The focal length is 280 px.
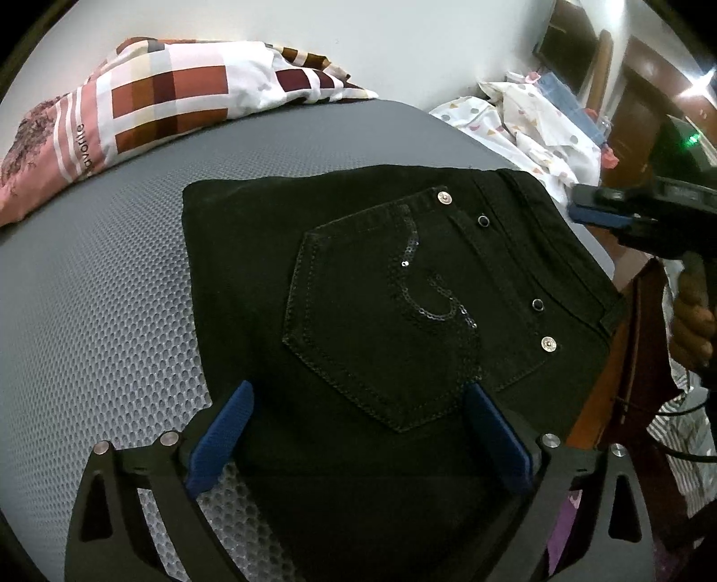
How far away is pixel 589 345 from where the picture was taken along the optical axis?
145 millimetres

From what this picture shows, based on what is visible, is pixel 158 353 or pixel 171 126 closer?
pixel 158 353

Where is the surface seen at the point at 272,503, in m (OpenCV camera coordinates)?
(-0.038, 0.087, 0.090)

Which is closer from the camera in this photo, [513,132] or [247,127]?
[247,127]

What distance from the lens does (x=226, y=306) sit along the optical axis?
137mm

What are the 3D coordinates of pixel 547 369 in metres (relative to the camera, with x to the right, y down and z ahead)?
(0.114, 0.041, 0.135)

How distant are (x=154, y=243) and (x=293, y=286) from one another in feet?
0.410

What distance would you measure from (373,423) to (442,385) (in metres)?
0.038

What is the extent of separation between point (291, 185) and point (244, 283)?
0.083 meters

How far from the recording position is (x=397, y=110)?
456mm

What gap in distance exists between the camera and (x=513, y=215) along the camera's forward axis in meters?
0.189

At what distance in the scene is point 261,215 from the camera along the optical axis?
0.551 ft

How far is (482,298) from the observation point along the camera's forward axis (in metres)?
0.154

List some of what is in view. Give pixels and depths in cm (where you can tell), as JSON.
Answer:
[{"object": "white patterned cloth", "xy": [528, 121], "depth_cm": 57.8}, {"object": "checked pillow", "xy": [157, 99]}, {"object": "grey mesh mattress", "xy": [111, 291]}, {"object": "black pants", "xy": [381, 291], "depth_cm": 15.0}]

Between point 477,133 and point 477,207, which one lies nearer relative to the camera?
point 477,207

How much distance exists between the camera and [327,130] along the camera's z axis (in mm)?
320

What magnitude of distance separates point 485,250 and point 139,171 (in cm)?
36.3

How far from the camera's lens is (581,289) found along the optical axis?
0.538ft
